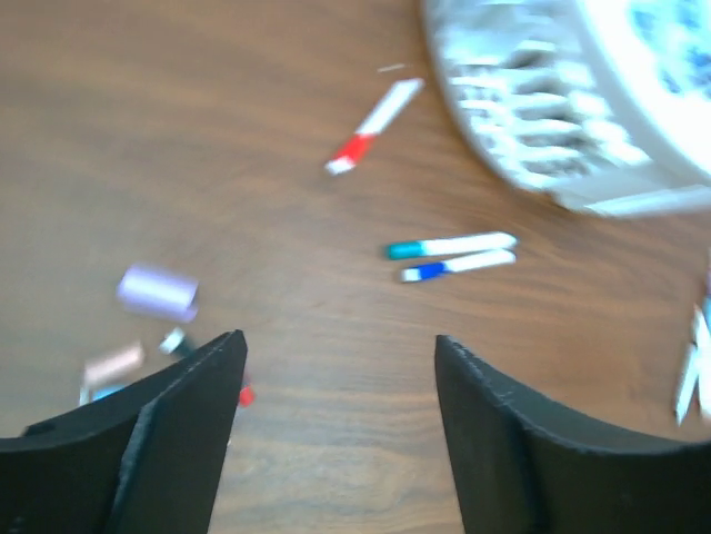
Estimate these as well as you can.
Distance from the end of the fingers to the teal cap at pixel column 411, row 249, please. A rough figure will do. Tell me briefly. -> The teal cap at pixel column 411, row 249 sits 20 cm from the gripper's fingertips.
